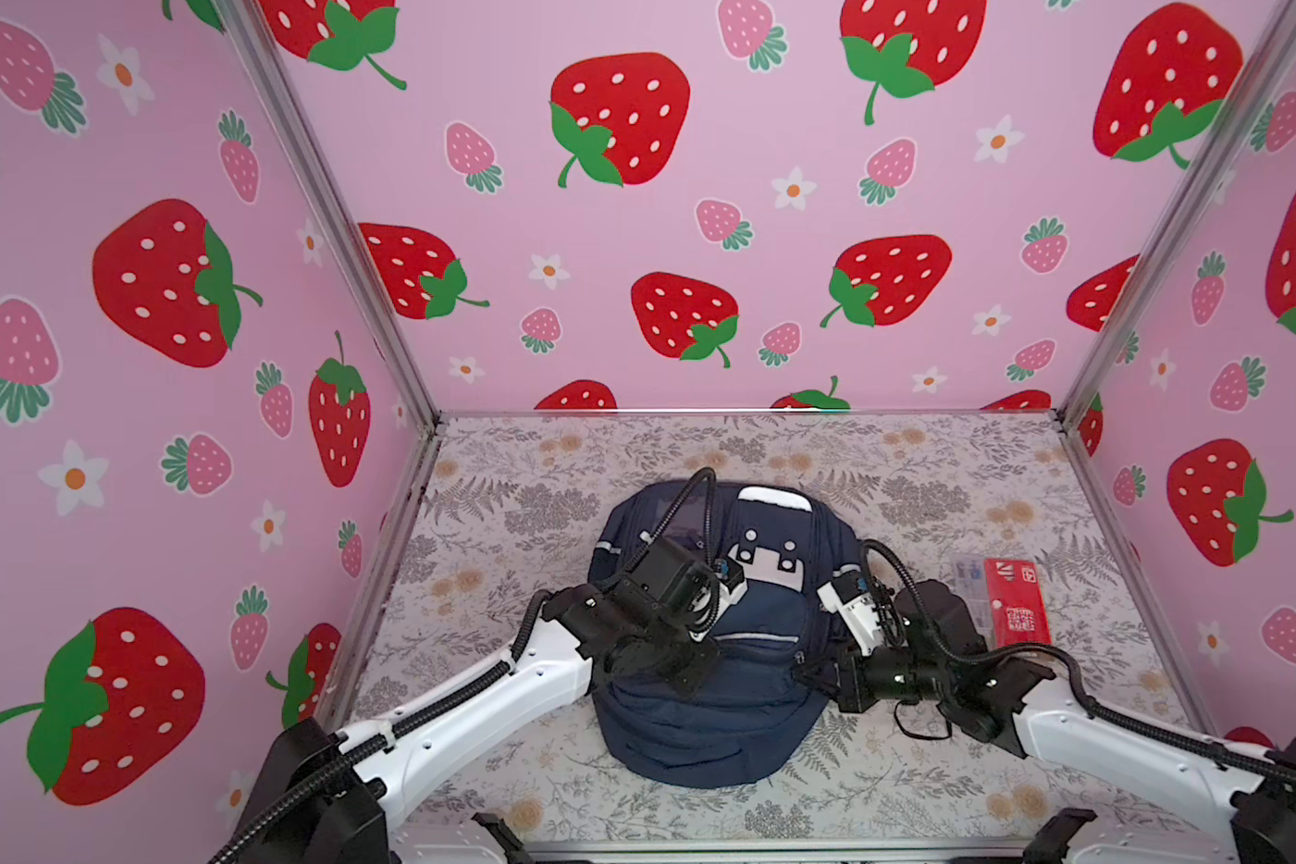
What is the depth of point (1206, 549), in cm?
93.6
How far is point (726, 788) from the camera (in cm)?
83.2
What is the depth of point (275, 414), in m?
0.851
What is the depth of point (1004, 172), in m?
0.941
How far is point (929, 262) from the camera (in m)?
1.053
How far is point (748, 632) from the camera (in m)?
0.840
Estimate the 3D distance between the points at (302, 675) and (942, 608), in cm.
83.5
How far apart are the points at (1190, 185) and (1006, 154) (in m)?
0.260
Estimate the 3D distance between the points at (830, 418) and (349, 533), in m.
0.821
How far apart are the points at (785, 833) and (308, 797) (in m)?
0.564
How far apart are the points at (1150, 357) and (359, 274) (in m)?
1.227
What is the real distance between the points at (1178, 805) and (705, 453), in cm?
83.2
